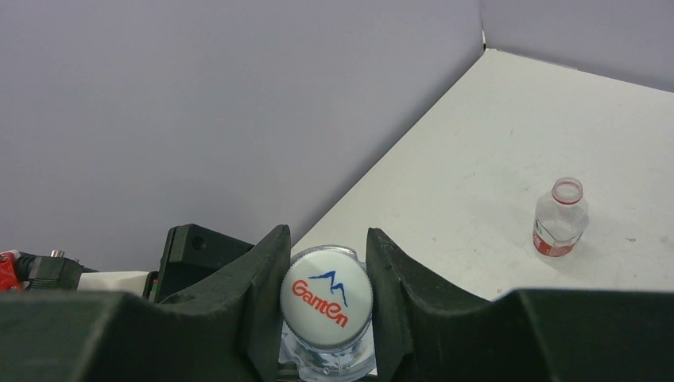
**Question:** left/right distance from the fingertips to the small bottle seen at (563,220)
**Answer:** 11.7 inches to the right.

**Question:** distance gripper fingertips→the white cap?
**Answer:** Approx. 1.6 inches.

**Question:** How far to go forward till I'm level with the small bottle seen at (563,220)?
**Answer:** Approx. 6.7 inches.

